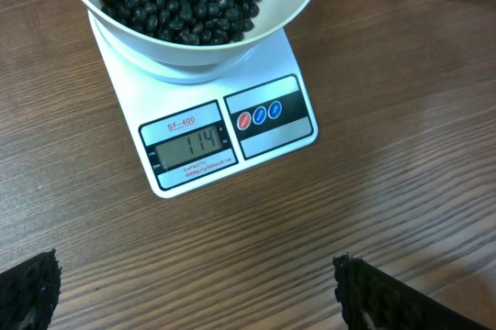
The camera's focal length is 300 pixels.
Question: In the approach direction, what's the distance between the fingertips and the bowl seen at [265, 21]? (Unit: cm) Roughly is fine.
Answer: 17 cm

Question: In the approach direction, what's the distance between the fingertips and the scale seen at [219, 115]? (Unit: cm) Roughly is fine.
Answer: 17 cm

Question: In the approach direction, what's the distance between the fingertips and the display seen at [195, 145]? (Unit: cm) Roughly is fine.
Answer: 15 cm

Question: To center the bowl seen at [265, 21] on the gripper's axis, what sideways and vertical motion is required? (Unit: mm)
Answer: right 46 mm and up 72 mm

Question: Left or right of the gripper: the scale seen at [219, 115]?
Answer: right

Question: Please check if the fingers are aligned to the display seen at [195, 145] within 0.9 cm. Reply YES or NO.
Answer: NO

